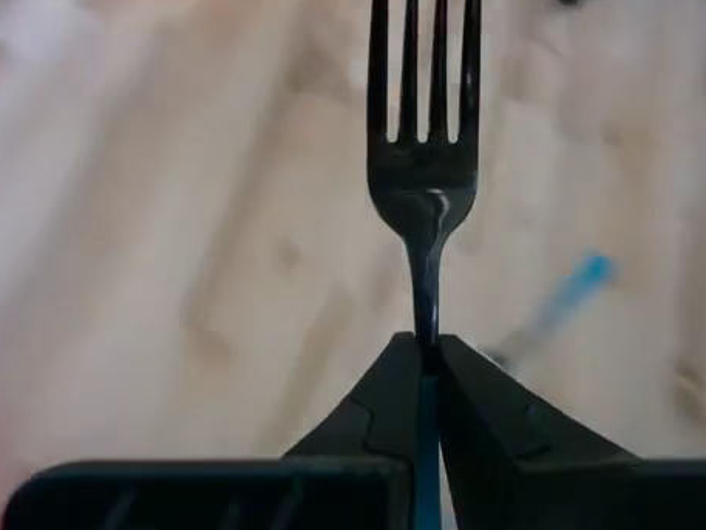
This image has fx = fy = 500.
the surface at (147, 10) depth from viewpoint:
39 centimetres.
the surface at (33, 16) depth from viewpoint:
37 centimetres.
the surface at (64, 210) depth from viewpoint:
33 centimetres.
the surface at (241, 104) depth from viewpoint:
38 centimetres.
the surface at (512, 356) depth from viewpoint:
34 centimetres.
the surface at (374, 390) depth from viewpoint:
8 centimetres.
